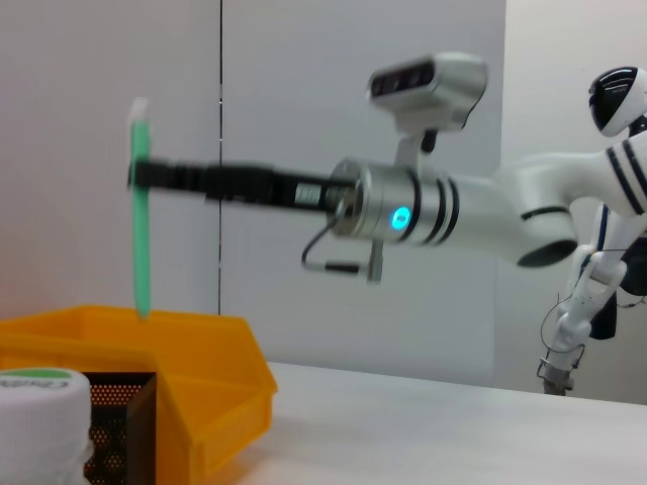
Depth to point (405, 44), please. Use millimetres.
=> 828 mm
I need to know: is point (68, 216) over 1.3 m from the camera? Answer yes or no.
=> no
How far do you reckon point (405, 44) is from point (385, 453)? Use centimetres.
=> 52.9 cm
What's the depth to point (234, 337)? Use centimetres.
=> 55.8 cm
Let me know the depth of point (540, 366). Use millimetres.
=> 1910 mm
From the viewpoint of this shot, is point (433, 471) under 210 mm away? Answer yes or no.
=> no
